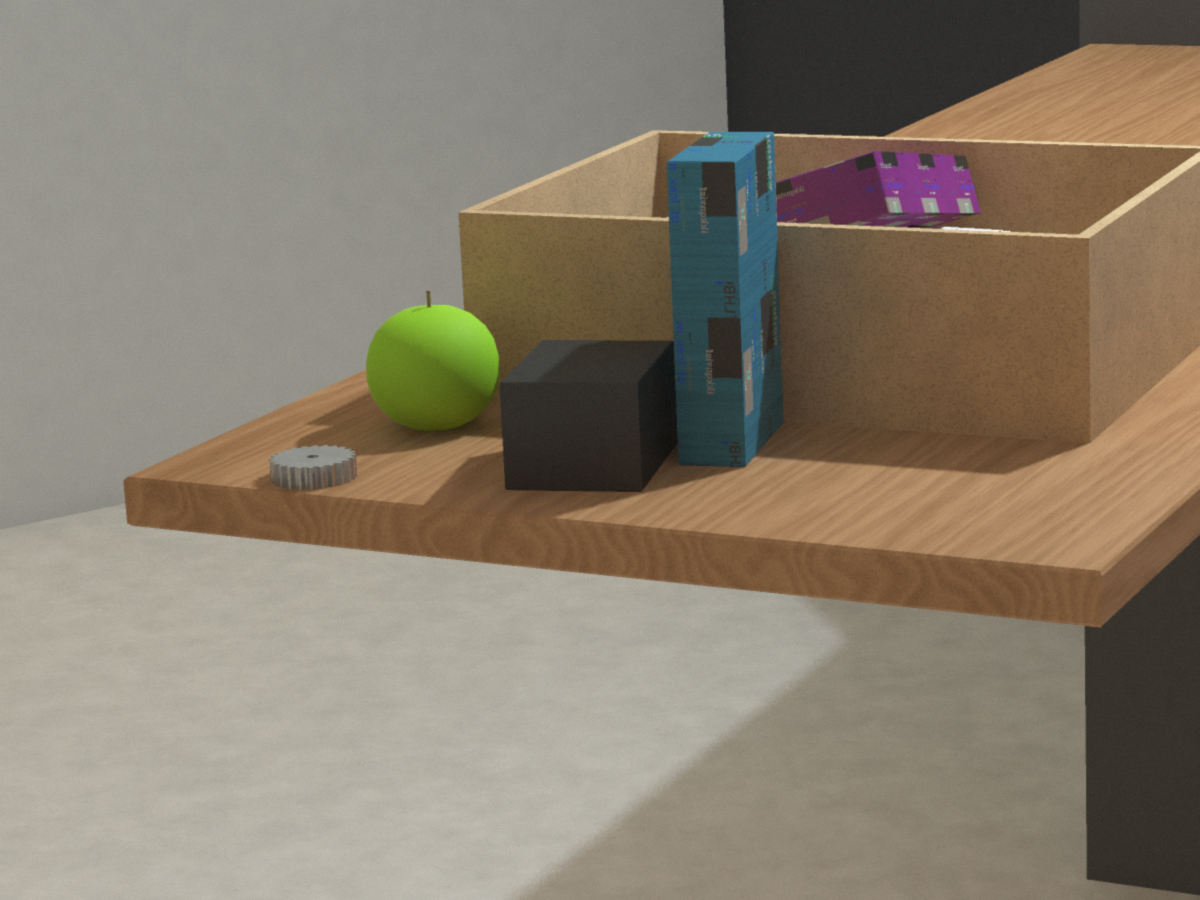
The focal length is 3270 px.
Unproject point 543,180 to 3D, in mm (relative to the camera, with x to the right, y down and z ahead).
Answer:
(-36, -174, 2106)

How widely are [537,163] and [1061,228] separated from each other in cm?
355.3

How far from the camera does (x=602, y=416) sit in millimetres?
1816

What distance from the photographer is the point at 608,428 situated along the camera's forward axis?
1.817m

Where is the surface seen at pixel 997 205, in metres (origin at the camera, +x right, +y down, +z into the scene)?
(0.264, -0.163, 2.176)

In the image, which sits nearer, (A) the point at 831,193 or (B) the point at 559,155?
(A) the point at 831,193

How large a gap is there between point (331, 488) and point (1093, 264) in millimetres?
452

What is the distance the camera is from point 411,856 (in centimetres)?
381.2

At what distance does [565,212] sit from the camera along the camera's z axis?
2.135 metres

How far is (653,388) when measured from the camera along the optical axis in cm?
184.9

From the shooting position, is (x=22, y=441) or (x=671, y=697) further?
(x=22, y=441)

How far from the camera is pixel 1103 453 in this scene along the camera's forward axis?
6.093 ft

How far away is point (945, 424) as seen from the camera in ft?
6.282

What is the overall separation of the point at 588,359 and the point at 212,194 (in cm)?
354.2

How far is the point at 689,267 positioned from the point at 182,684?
106.93 inches

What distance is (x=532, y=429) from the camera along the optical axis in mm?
1827

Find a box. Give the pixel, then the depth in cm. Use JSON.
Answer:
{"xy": [725, 297], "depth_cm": 184.0}

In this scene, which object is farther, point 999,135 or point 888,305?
point 999,135
